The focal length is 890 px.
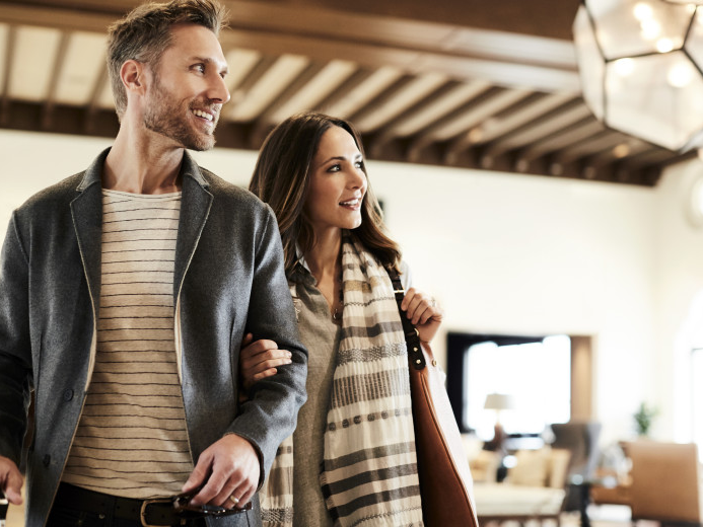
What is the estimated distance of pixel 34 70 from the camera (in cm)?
1001

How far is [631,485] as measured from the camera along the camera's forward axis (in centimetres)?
807

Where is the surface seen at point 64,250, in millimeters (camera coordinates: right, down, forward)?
(-498, -22, 1549)

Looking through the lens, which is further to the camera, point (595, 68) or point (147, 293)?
point (595, 68)

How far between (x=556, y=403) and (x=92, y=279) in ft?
43.4

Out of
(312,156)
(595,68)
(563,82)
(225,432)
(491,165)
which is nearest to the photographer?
(225,432)

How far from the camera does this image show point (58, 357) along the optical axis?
4.89 feet

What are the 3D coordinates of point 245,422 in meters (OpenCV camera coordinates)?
(-0.17, 0.26, 1.46)

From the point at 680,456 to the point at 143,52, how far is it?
7.38 meters

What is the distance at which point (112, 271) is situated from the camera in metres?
1.56

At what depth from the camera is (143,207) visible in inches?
64.1

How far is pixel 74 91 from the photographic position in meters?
10.8

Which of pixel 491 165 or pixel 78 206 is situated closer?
pixel 78 206

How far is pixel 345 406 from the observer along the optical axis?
6.74 ft

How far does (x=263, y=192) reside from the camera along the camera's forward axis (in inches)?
91.5

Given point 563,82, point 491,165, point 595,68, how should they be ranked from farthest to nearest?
point 491,165
point 563,82
point 595,68

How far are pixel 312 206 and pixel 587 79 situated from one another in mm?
3057

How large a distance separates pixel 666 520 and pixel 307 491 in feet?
22.4

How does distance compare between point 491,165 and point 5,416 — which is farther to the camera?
point 491,165

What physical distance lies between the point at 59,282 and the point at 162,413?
0.94ft

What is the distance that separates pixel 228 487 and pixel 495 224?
1237cm

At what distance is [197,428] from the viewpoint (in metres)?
1.48

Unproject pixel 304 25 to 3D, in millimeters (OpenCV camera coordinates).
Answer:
(-391, -1995, 7486)
